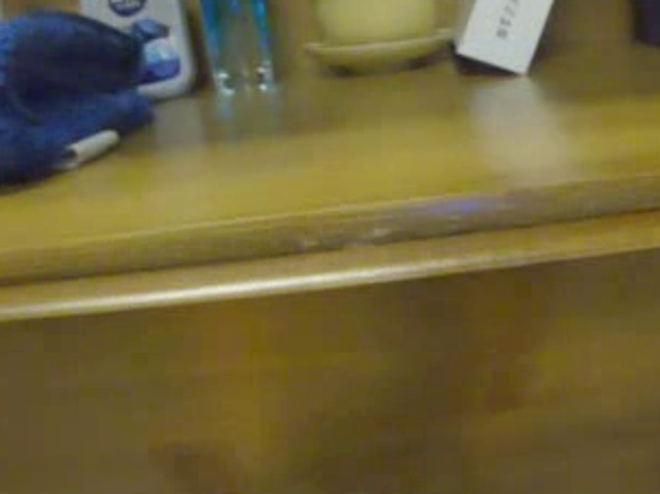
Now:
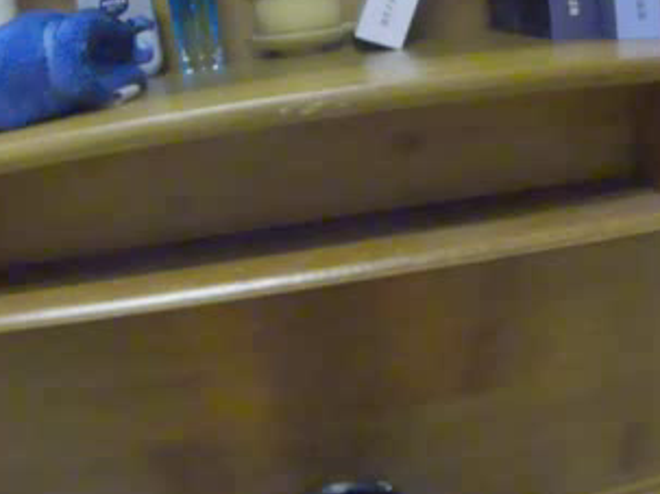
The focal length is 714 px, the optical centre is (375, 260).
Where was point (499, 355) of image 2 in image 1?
moved
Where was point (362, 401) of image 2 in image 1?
moved
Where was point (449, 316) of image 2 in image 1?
moved
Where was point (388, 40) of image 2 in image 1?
[507, 59]
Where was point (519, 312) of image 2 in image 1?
moved
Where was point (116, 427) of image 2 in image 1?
moved
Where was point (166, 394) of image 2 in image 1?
moved
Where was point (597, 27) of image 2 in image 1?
out of view
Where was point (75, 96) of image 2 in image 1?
out of view
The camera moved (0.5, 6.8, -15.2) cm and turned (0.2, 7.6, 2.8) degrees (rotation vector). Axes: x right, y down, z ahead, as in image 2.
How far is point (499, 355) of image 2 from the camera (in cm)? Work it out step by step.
Match in image 1: it moved, so can't triangulate
Depth by eye ~ 14.6 cm
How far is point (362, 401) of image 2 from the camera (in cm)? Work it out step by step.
Match in image 1: it moved, so can't triangulate
Depth by eye ~ 14.6 cm
